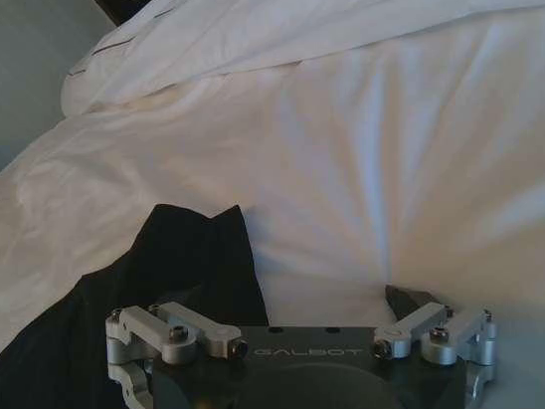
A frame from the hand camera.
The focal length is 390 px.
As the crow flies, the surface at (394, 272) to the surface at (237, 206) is 4.7 inches.
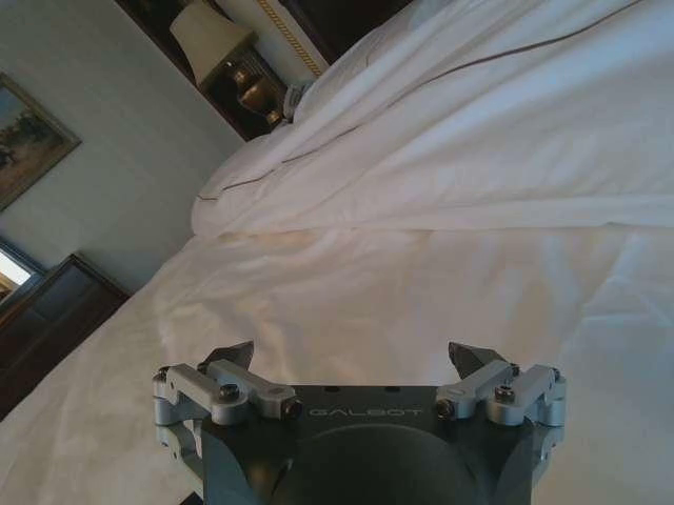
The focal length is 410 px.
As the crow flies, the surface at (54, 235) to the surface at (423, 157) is 127.6 inches.
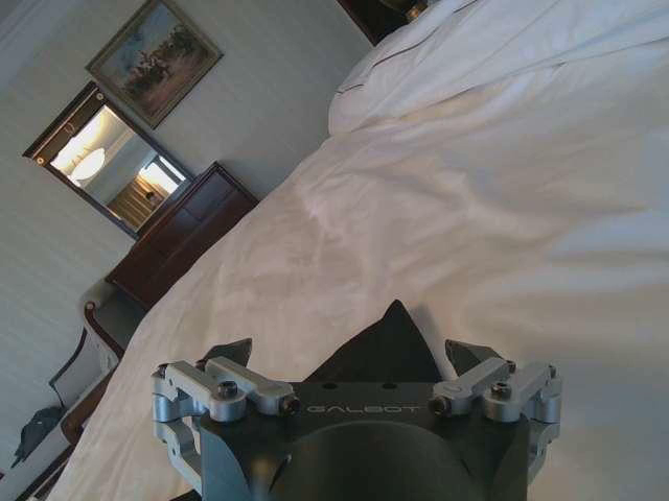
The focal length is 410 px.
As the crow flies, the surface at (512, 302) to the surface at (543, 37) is 12.7 inches.
